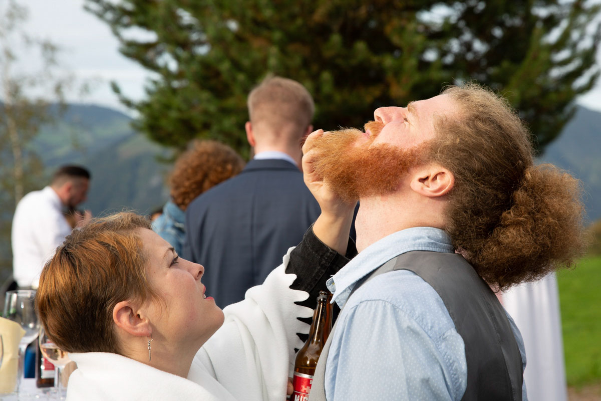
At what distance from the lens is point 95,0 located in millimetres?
10242

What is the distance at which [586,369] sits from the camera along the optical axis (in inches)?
354

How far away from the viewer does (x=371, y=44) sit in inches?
333

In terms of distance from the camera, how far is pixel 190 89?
346 inches

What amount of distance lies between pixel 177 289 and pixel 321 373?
48 cm

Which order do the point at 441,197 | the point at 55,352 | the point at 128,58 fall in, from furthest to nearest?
the point at 128,58 → the point at 55,352 → the point at 441,197

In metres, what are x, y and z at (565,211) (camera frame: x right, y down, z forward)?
(0.65, 0.03, 1.40)

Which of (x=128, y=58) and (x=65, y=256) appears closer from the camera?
(x=65, y=256)

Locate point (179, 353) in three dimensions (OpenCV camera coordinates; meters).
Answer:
(-0.33, 0.42, 1.57)

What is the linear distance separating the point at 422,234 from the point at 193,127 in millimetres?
8714

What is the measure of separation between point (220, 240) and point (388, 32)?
597 centimetres

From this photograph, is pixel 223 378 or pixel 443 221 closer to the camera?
pixel 443 221

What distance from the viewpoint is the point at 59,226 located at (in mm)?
5598

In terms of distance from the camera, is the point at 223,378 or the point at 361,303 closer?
the point at 361,303

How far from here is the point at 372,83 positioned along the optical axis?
27.9 feet

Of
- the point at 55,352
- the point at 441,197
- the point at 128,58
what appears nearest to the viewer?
the point at 441,197

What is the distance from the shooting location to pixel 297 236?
9.23ft

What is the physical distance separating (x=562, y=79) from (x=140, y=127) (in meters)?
7.11

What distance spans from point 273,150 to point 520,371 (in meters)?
1.99

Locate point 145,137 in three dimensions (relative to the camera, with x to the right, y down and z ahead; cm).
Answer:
(-290, -118, 1072)

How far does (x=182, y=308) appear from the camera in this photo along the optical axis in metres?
1.54

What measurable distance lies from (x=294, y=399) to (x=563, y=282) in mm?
18985

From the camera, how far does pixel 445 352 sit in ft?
3.83
